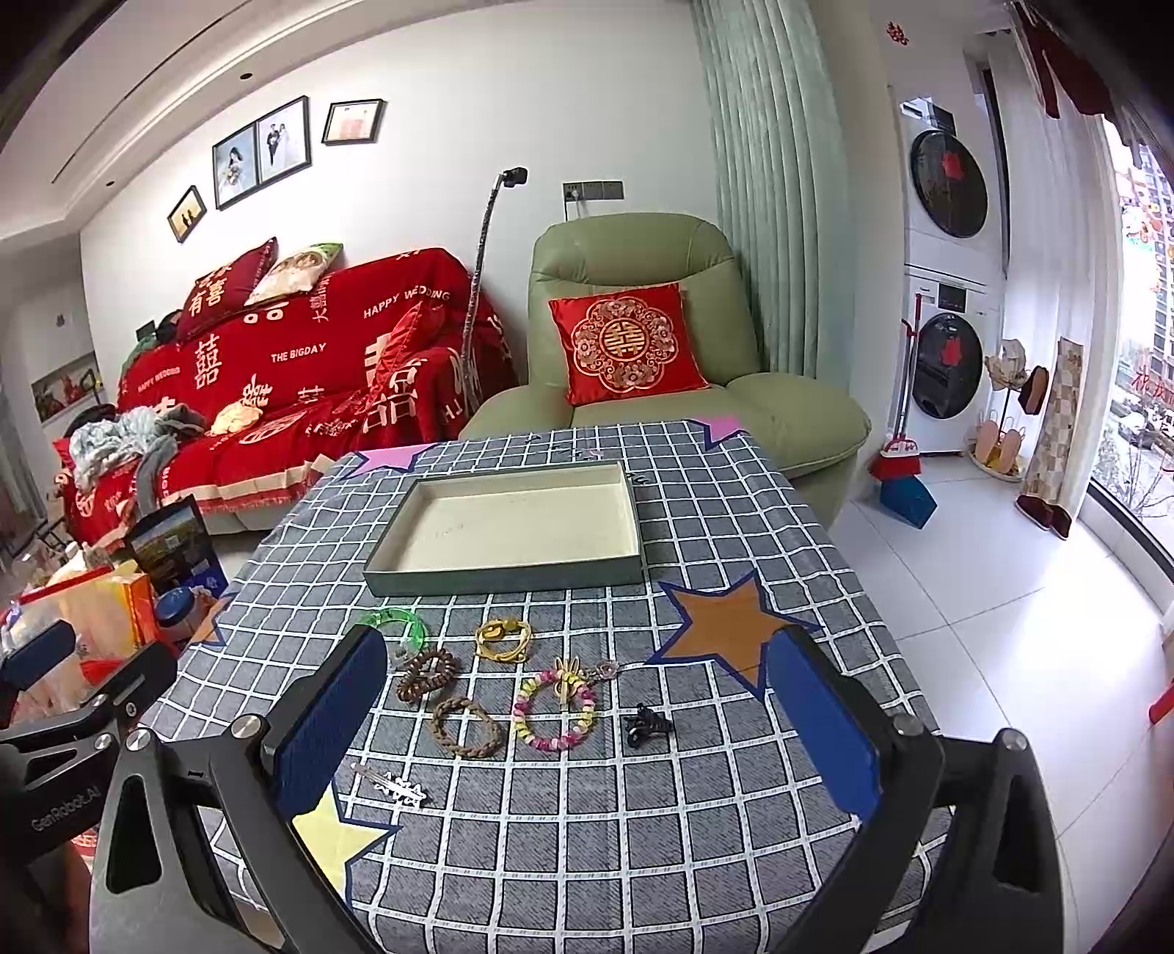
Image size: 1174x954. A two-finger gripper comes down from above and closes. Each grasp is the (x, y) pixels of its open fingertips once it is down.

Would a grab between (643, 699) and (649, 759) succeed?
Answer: Yes

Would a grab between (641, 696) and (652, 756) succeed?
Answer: Yes

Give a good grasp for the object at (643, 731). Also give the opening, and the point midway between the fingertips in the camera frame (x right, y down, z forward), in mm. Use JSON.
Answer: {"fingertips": [[635, 694], [652, 761]], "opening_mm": 60, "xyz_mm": [50, 163, 295]}

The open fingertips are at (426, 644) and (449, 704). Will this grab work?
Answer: Yes

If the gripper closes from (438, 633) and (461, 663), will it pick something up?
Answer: No

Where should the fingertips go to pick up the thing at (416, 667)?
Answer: [[419, 649], [445, 704]]

